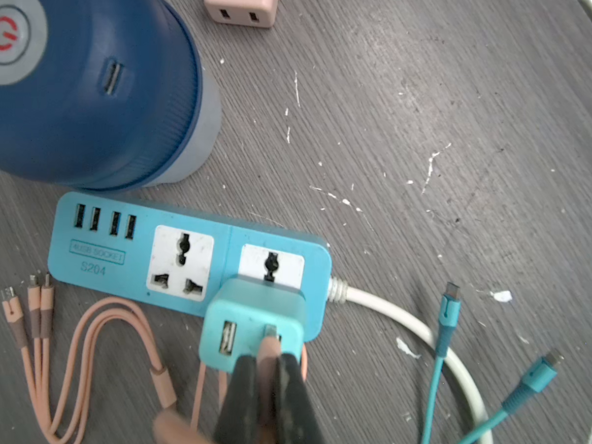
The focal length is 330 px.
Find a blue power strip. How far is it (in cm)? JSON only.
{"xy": [107, 256], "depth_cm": 18.0}
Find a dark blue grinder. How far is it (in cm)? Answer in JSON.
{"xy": [86, 119], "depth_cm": 10.1}
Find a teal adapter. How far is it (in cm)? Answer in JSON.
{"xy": [239, 317], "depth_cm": 12.5}
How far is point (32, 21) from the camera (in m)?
0.097
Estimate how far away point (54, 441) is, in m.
0.211
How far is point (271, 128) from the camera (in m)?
0.203
